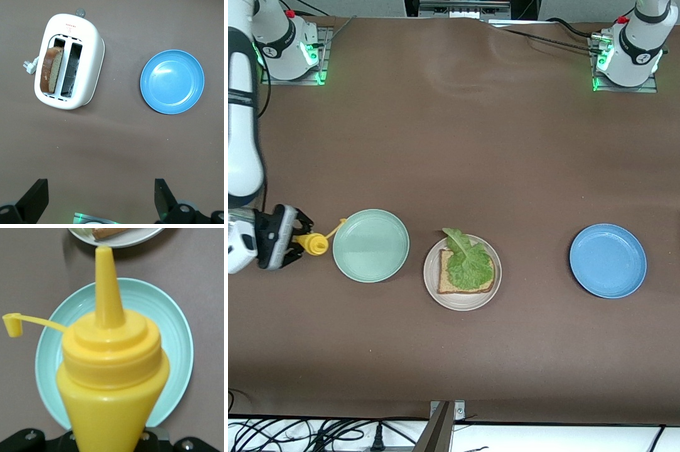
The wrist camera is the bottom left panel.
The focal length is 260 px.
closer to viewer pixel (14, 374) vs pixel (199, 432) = pixel (199, 432)
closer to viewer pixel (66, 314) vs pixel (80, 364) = pixel (80, 364)
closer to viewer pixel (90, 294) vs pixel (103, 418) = pixel (103, 418)
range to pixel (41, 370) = 34.8 centimeters
